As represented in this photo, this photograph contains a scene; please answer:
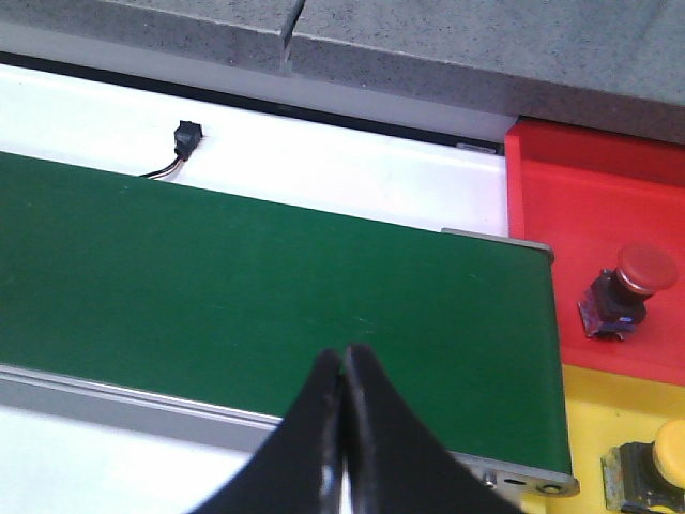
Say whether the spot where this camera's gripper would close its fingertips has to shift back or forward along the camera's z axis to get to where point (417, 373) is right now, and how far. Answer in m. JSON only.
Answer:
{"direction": "forward", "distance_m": 0.186}

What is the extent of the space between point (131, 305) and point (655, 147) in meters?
0.462

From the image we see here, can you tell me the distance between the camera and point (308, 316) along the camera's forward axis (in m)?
0.319

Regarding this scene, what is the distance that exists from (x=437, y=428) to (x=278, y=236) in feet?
0.510

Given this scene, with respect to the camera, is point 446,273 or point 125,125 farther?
point 125,125

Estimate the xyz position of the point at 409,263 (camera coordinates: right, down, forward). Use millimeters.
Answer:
(46, 13, 348)

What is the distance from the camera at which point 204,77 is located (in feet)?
1.721

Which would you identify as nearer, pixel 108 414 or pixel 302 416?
pixel 302 416

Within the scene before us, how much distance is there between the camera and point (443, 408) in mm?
292

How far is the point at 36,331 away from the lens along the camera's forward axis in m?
0.298

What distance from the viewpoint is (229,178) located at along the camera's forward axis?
1.572 ft

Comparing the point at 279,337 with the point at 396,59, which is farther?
the point at 396,59

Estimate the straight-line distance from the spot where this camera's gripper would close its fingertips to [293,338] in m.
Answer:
0.196

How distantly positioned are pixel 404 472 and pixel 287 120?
0.495 m

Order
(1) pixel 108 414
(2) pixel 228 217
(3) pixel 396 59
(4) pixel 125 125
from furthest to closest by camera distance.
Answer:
1. (4) pixel 125 125
2. (3) pixel 396 59
3. (2) pixel 228 217
4. (1) pixel 108 414

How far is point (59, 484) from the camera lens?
317 mm

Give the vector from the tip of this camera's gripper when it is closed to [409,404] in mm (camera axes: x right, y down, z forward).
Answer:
(36, 56, 175)

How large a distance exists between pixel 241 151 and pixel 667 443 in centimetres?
39.7

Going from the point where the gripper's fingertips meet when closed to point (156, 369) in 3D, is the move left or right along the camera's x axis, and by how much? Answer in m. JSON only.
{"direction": "left", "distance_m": 0.103}

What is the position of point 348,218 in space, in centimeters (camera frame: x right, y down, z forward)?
(0.6, -1.8, 36.6)

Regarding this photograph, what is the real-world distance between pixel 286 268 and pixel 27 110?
34.8 cm

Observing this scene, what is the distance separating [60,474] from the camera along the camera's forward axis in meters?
0.320

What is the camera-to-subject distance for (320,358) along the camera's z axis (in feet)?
0.341

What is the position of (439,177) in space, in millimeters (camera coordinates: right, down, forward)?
(96, -64, 503)

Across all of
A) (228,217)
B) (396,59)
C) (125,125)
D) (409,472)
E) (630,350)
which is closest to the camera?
(409,472)

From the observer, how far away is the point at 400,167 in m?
0.507

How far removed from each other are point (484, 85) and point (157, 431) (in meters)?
0.373
